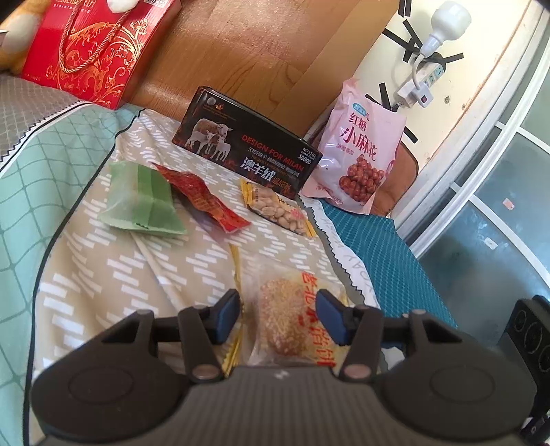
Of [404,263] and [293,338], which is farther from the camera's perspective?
[404,263]

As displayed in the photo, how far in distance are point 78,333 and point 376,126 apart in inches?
20.61

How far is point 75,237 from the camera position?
0.372ft

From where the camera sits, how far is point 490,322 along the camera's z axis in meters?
0.43

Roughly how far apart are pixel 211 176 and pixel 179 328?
0.762 ft

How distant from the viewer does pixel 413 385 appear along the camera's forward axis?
1.95 inches

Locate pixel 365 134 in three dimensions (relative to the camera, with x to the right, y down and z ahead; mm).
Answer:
(154, -185, 425)

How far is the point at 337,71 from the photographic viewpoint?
16.72 inches

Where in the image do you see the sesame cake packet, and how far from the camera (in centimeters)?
(292,319), 14.1 centimeters

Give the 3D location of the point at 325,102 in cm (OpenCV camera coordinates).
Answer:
(9.1, -27.5, 47.3)

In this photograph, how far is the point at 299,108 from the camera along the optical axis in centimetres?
47.6

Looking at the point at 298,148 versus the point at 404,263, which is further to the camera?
the point at 404,263

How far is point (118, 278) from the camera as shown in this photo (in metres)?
0.12

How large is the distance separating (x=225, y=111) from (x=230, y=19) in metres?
0.22

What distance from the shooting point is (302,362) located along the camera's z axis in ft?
0.40

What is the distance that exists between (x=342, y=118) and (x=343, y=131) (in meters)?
0.02

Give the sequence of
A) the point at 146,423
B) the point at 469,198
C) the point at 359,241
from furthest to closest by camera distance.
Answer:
the point at 469,198, the point at 359,241, the point at 146,423

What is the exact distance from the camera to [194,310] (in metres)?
0.09
